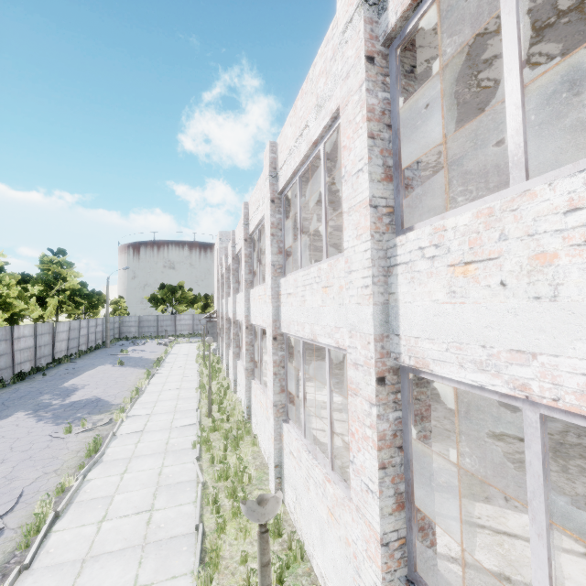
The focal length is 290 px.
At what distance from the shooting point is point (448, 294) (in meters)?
2.40

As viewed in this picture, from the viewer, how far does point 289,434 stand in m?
6.61

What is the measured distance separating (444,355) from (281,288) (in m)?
5.05

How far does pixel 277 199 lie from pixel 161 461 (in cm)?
863

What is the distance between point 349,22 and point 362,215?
2.41 metres

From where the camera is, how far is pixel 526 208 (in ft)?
5.99

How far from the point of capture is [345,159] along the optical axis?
11.9ft

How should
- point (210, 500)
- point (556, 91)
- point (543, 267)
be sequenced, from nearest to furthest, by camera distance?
point (543, 267) < point (556, 91) < point (210, 500)

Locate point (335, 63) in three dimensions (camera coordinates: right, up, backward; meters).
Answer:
(0.63, 3.39, -4.34)

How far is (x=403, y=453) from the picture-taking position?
3.11m

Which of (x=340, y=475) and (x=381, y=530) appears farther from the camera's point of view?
(x=340, y=475)

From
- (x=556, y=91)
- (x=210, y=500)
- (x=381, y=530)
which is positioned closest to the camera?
(x=381, y=530)

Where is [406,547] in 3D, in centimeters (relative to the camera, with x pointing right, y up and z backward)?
(119, -266, -306)

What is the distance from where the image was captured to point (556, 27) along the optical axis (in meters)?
3.43

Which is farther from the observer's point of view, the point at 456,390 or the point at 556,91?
the point at 456,390

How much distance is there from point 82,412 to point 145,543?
33.7ft

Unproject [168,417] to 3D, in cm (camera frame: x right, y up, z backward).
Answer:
(-538, -542, -1270)

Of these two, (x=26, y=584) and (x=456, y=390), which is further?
(x=456, y=390)

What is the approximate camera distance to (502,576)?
376 centimetres

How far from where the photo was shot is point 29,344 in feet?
75.0

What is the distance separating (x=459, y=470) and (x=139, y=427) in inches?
440

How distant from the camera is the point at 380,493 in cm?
300

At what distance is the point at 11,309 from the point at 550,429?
31.5m
